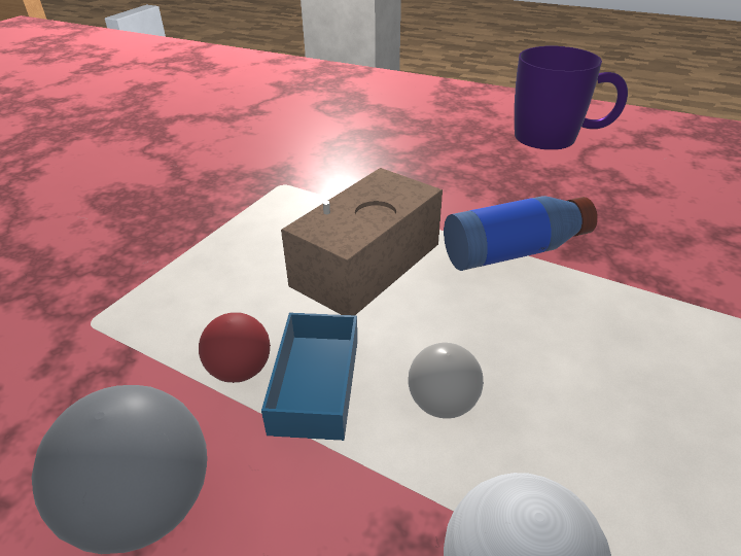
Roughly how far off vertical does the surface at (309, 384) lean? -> approximately 90 degrees
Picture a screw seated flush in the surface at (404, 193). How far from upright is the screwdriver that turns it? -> approximately 0 degrees
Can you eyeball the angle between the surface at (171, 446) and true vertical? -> approximately 39 degrees
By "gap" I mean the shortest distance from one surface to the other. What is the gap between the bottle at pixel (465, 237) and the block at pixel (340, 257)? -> approximately 7 mm
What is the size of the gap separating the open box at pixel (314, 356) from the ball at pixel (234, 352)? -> approximately 6 mm
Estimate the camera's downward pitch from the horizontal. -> approximately 39 degrees
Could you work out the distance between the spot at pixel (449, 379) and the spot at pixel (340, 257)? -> approximately 112 mm
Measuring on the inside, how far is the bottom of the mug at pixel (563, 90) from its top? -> approximately 82 mm
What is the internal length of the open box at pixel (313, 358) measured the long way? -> approximately 76 mm
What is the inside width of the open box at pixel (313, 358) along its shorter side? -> approximately 41 mm
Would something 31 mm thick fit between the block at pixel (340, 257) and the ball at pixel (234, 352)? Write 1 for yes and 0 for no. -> 1
